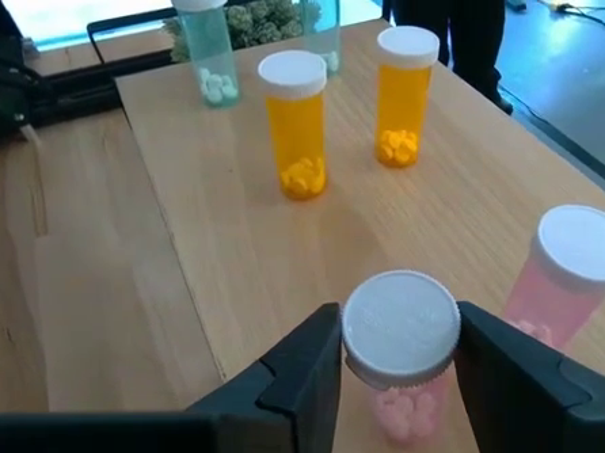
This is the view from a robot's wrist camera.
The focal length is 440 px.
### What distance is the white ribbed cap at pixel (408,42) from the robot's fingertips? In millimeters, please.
127

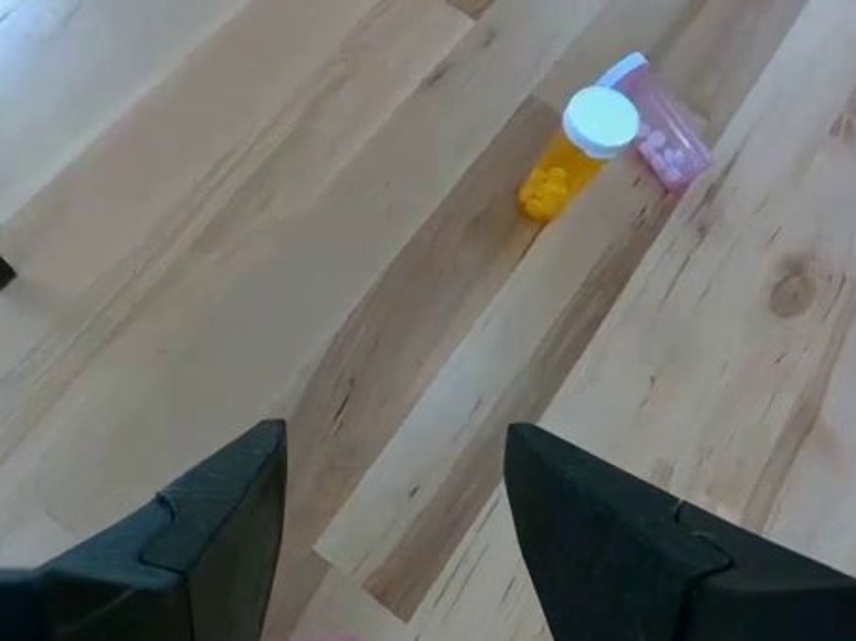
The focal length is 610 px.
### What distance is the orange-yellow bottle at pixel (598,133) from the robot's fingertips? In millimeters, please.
170

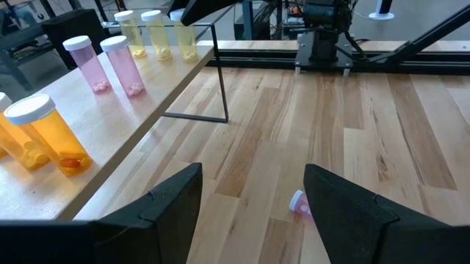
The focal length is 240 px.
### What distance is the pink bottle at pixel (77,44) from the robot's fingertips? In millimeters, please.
259

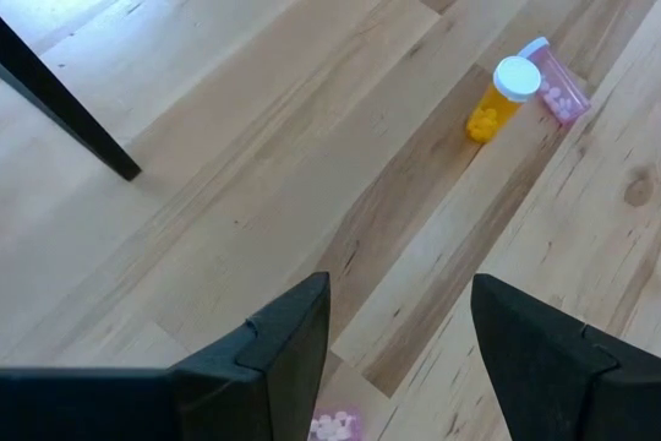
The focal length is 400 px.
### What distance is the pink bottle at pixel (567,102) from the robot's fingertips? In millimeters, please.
254

